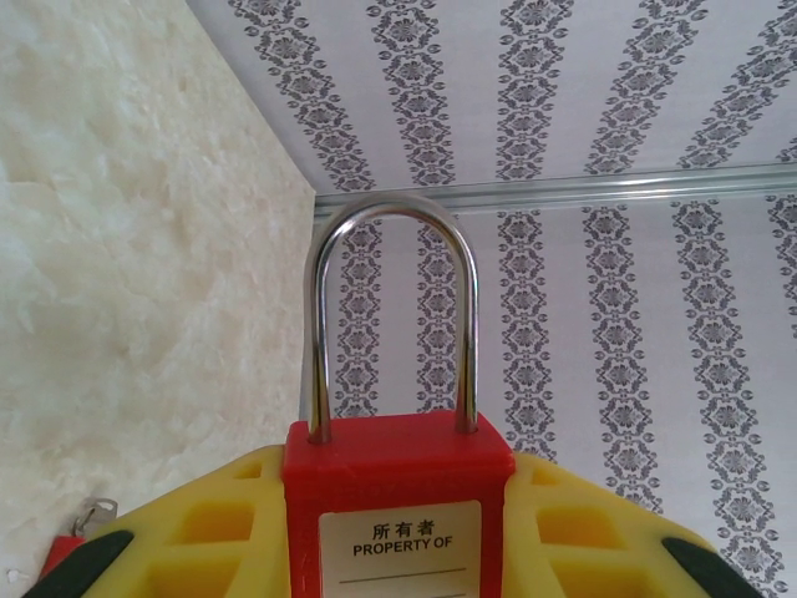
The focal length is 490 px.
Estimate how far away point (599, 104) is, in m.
0.621
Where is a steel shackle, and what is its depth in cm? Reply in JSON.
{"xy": [402, 204], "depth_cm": 8.0}
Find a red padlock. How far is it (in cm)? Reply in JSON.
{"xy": [394, 497], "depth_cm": 7.9}
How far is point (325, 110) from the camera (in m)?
0.645
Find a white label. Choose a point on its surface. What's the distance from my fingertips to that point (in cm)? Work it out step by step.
Where the fingertips would meet: at (394, 481), depth ~ 9.4 cm
White label: at (411, 551), depth ~ 8.2 cm
Ahead = object depth - fingertip depth = 8.2 - 9.4 = -1.2 cm
Right of the fingertips ~ 0.3 cm
Down from the fingertips ~ 0.7 cm
Total distance = sqrt(ahead**2 + right**2 + down**2) = sqrt((-1.2)**2 + 0.3**2 + 0.7**2) = 1.4 cm
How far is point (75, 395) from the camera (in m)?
0.329
